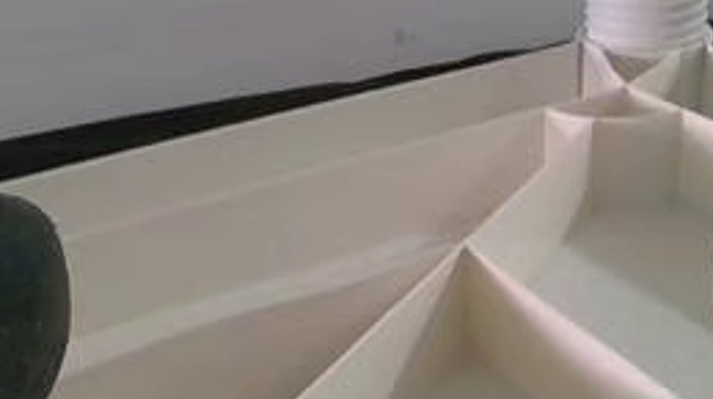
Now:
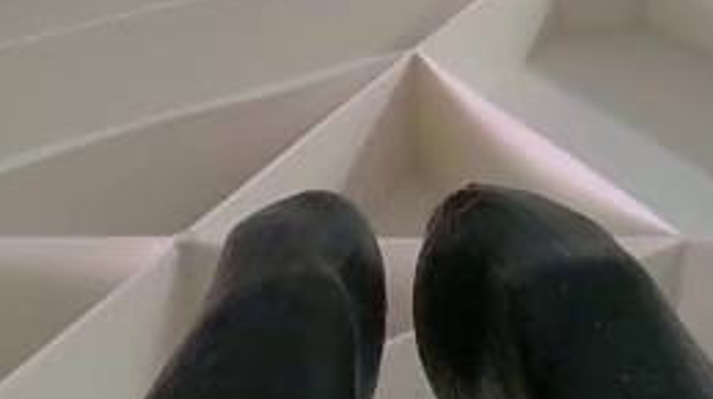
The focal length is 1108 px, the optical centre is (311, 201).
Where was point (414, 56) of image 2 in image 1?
[463, 249]
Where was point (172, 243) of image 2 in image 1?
out of view
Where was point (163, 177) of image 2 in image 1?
[231, 362]
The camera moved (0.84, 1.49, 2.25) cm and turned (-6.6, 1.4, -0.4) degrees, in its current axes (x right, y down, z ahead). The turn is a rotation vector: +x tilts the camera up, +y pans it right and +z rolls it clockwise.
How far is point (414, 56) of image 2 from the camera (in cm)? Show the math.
Match in image 1: (463, 249)
Lens distortion: small
With the camera's turn undone = (463, 249) rotated by (6.6, -1.4, 0.4) degrees = (436, 122)
Parallax in y = 122 − 56 = 66 px
Pixels from centre = 122 − 201 = -79 px
Depth = (focal length × move down − pixels from centre × move ahead) / parallax = (1108 × 1.49 − (-79) × 2.25) / 66 = (1650.92 − (-177.75)) / 66 = 1828.67 / 66 = 27.7 cm
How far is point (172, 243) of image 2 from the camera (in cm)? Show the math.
Match in image 1: out of view, so can't triangulate
Depth ≈ 21.5 cm
